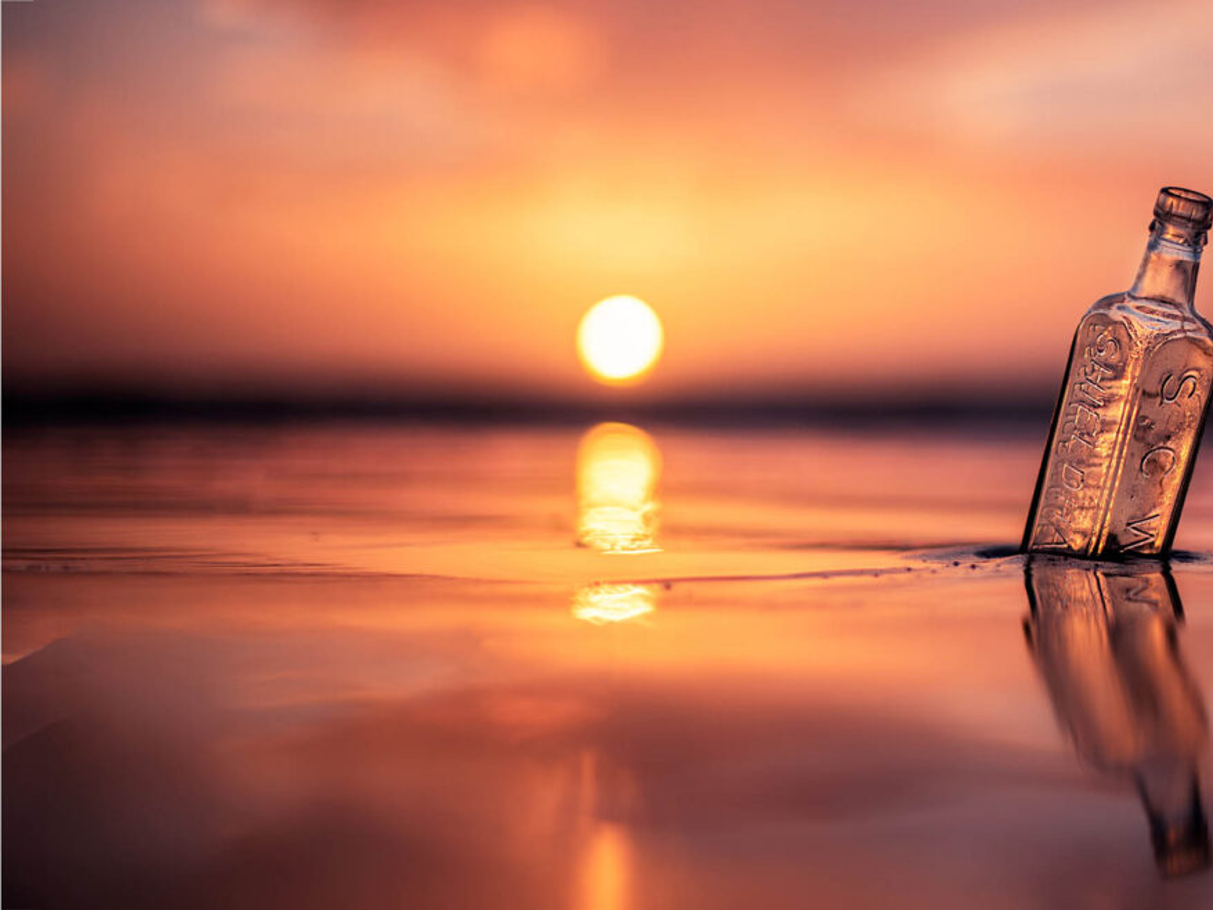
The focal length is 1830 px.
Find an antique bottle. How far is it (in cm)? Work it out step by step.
Position in the image: (1130, 404)
Endpoints: (1087, 556), (1195, 192)
Size in pixels = √((1195 − 1087)² + (556 − 192)²) = 380 px
Actual size ≈ 16.0 cm
Distance = focal length × actual size / size in pixels = 1830 × 16.0 / 380 = 77.1 cm
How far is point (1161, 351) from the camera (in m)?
0.766
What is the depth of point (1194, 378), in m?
0.770
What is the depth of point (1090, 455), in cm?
77.7
